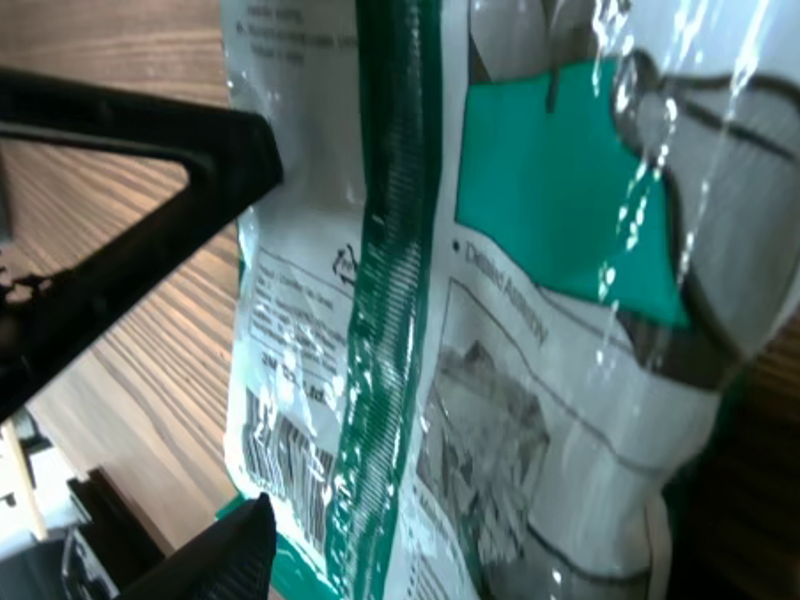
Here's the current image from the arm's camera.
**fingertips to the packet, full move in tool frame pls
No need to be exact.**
2 cm to the right, 6 cm up and 1 cm back, gripper frame.

